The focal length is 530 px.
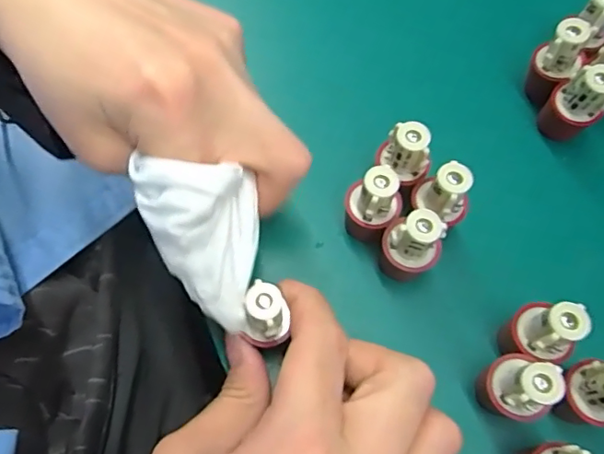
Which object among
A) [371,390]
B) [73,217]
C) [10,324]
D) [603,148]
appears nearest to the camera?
[371,390]

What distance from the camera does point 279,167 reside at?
0.205 metres

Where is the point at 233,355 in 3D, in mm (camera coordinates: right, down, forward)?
(-27, 51, 211)

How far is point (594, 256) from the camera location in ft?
0.823

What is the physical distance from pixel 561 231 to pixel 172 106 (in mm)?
189

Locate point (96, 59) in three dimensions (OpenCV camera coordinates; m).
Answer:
(-0.071, -0.058, 0.181)

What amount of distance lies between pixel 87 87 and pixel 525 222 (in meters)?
0.204

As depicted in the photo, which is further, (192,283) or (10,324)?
(10,324)

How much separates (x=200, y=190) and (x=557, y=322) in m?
0.135

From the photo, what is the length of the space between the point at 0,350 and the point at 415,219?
0.201 metres

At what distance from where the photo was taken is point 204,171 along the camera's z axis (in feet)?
0.597

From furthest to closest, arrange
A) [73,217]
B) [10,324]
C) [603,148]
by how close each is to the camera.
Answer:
[73,217], [603,148], [10,324]

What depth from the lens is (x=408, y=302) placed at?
0.238 m

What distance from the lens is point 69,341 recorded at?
0.298 metres

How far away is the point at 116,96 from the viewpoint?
0.581 feet

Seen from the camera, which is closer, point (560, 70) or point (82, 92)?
point (82, 92)

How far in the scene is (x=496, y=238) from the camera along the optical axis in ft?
0.848

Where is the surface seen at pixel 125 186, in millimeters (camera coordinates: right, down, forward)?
(-122, -28, 364)

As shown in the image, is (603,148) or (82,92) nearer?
(82,92)

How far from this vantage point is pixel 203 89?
185mm

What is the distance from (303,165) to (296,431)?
9.8 cm

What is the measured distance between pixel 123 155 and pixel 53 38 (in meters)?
0.048

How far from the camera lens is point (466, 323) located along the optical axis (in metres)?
0.237
